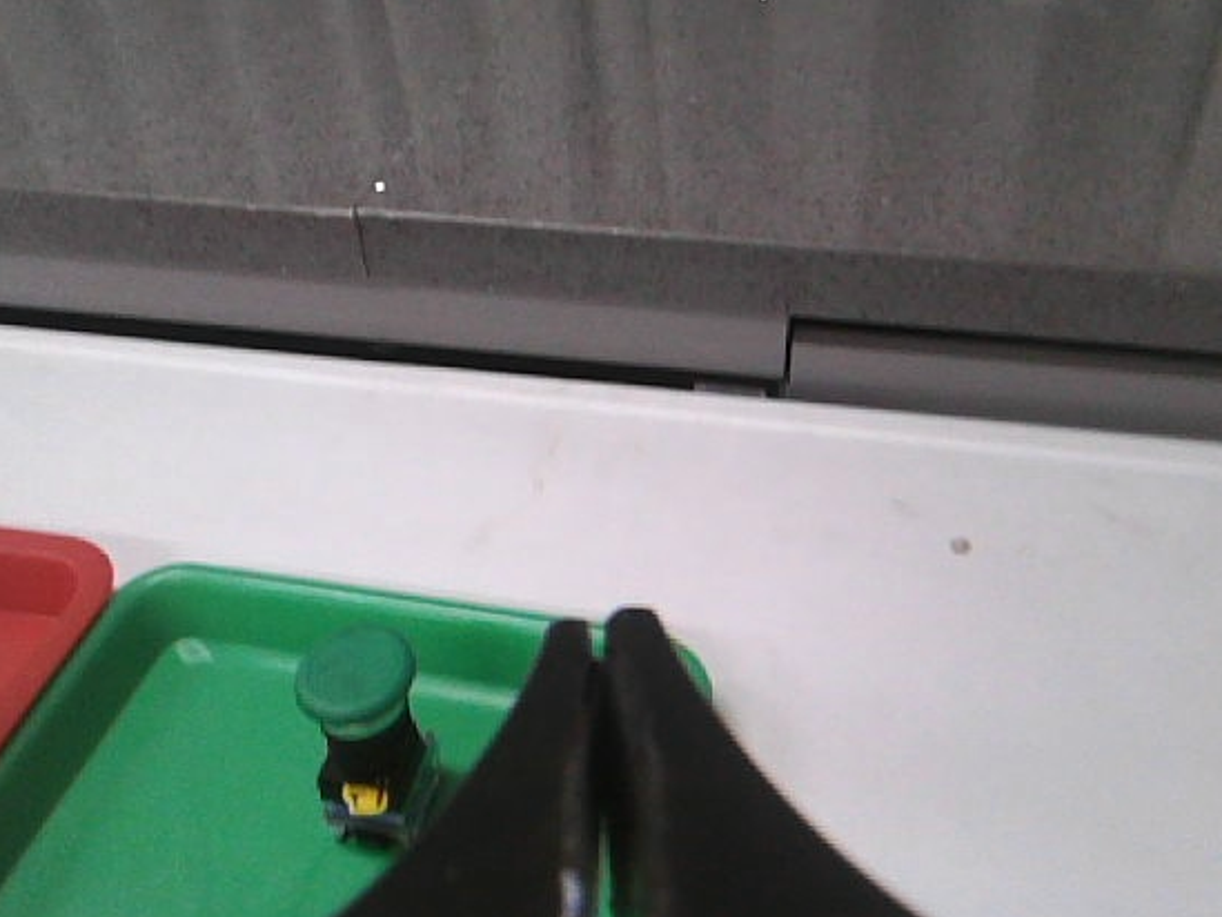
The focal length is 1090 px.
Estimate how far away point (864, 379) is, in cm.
57.7
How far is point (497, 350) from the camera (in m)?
0.62
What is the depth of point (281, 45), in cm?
74.8
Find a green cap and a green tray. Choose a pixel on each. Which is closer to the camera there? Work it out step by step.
Green cap: pixel (355, 679), depth ≈ 35.2 cm
Green tray: pixel (145, 820), depth ≈ 40.1 cm
Comparison: 35.2 < 40.1
Closer: green cap
